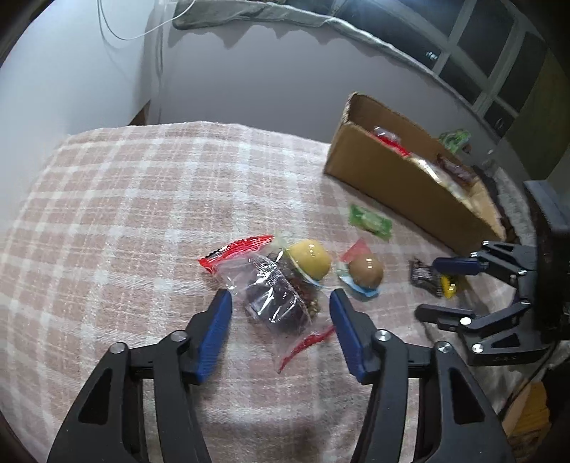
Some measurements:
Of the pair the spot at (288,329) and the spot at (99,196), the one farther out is the spot at (99,196).
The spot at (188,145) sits 0.197m from the camera.
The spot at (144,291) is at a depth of 0.115m.
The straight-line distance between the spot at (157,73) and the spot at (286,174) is 0.585m.
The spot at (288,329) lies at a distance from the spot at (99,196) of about 0.187m.
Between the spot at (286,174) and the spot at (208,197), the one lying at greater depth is the spot at (286,174).
